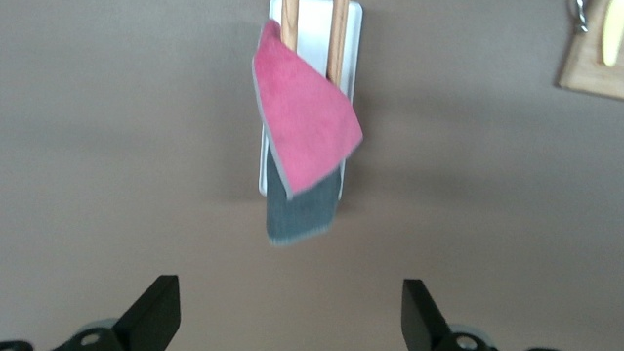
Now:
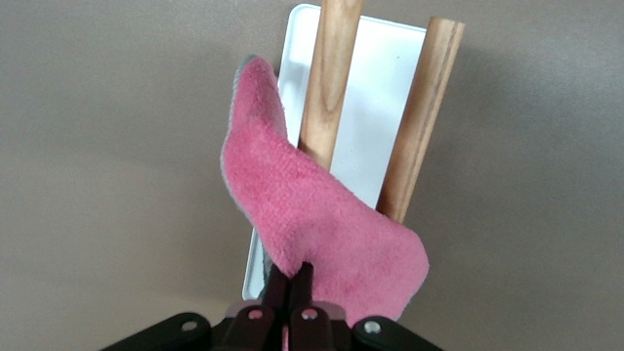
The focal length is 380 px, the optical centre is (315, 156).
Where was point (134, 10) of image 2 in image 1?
[178, 11]
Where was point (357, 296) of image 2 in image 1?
[318, 125]
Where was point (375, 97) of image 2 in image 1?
[325, 45]
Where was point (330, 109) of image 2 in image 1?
[292, 28]
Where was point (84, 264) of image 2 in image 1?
[153, 183]
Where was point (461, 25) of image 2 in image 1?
out of view
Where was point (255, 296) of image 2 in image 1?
[267, 189]
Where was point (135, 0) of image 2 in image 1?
[178, 5]
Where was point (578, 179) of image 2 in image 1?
[454, 81]
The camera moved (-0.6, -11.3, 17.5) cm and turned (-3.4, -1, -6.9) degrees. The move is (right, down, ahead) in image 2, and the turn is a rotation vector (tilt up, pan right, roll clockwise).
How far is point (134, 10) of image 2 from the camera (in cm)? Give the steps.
Same point in image 1: (178, 11)
Lens distortion: small
Corrected for the turn = (178, 11) rotated by (3.4, 1, 6.9) degrees = (202, -30)
Disparity in x = 202 - 134 = 68 px
Pixels from centre = 202 - 315 = -113 px
Depth = (focal length · move right - pixels from centre · move ahead) / disparity = (380 · (-0.6) - (-113) · 17.5) / 68 = (-228 - (-1977.5)) / 68 = 1749.5 / 68 = 25.7 cm
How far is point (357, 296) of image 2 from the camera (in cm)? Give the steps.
Same point in image 1: (318, 125)
Lens distortion: small
Corrected for the turn = (318, 125) rotated by (3.4, 1, 6.9) degrees = (330, 103)
Disparity in y = 103 - 296 = -193 px
Pixels from centre = 103 - 156 = -53 px
Depth = (focal length · move down - pixels from centre · move ahead) / disparity = (380 · (-11.3) - (-53) · 17.5) / (-193) = (-4294 - (-927.5)) / (-193) = -3366.5 / (-193) = 17.4 cm
